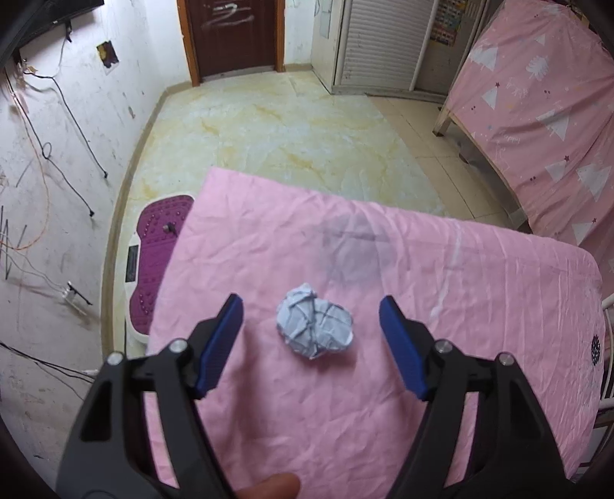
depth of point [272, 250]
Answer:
15.1 cm.
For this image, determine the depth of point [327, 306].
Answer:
11.3 cm.
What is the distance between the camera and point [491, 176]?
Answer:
124.2 cm.
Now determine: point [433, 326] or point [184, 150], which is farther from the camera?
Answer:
Point [184, 150].
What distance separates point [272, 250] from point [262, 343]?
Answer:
5.9 cm.
